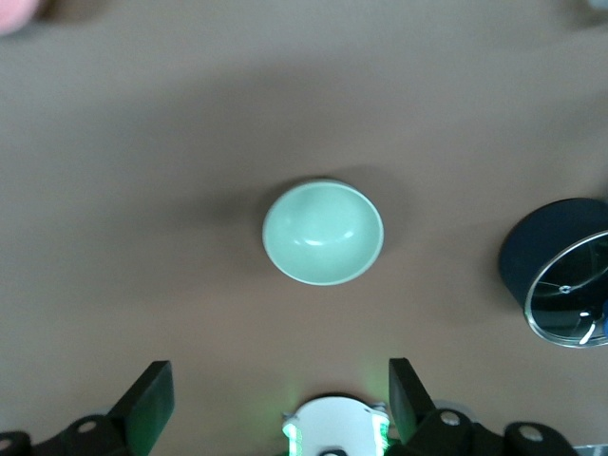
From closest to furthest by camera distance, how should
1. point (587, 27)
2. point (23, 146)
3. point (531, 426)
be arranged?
point (531, 426) < point (587, 27) < point (23, 146)

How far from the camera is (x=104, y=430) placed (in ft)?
0.331

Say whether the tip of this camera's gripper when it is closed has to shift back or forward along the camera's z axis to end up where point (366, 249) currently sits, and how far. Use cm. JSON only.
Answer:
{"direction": "forward", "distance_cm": 28.0}

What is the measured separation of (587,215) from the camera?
409 millimetres

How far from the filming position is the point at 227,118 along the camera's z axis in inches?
15.92

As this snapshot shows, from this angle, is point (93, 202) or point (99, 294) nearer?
point (93, 202)

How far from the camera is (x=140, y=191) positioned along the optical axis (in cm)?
45.0

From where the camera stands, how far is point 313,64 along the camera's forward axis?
1.234ft

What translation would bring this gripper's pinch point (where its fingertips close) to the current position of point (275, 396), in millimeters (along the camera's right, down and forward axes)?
(-44, 234, 480)

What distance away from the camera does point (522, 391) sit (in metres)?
0.628

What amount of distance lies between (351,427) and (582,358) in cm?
38.7

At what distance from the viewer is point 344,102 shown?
0.394m

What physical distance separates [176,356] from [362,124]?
0.463 m

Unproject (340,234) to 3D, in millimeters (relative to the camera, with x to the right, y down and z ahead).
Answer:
(43, 6, 466)

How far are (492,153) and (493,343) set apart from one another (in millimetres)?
317

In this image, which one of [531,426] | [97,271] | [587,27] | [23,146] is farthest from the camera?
[97,271]

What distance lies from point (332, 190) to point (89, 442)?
0.366 metres

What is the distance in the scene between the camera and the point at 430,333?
0.564 meters

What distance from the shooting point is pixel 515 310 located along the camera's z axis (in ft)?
1.760

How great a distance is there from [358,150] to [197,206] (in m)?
0.210

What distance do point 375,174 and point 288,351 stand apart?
0.319 meters

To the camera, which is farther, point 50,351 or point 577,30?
point 50,351

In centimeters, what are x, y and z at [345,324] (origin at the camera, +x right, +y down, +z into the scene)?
(5.9, 14.4, 55.6)

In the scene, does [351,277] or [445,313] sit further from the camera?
[445,313]

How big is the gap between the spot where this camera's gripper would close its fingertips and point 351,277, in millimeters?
287

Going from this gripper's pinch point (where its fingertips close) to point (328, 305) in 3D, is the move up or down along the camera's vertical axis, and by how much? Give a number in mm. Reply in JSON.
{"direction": "down", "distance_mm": 51}

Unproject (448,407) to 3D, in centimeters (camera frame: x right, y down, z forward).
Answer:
(25.1, 31.2, 64.1)
